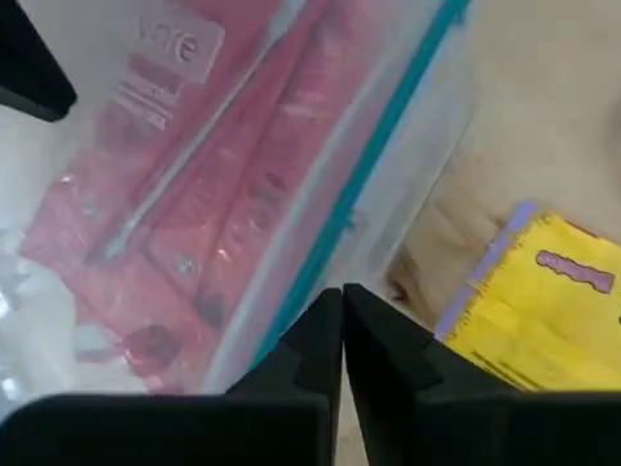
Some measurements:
Question: Please determine whether point [444, 190] is closer to the camera than point [378, 316].
Answer: no

Question: Give me the depth of point [325, 48].
Answer: ~17.4 centimeters

Question: what depth is point [514, 337] at
Answer: ~15.2 centimeters

Question: Identify whichever of point [152, 71] and point [436, 159] lies farther from the camera.
Answer: point [152, 71]

Question: How far is point [553, 171] from me, looking through this camera?
Answer: ~14.7 centimeters

